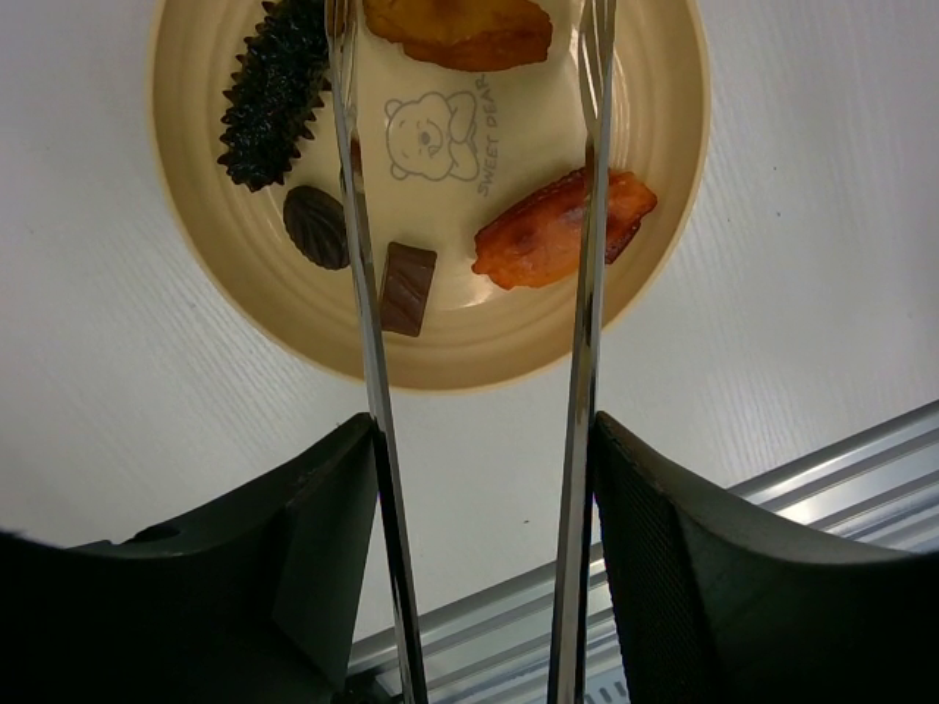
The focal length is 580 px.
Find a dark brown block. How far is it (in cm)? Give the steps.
Pixel: (407, 288)
Edges: (394, 331), (413, 247)
Size in pixels = √((413 − 394)² + (331 − 247)²) = 86 px
Physical size ≈ 3.6 cm
Depth = focal length × physical size / size in pixels = 580 × 3.6 / 86 = 24.3 cm
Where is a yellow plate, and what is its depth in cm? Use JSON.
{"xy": [660, 132], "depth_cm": 22.3}
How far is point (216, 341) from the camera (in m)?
0.255
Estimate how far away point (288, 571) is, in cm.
8.1
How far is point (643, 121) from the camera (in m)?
0.224
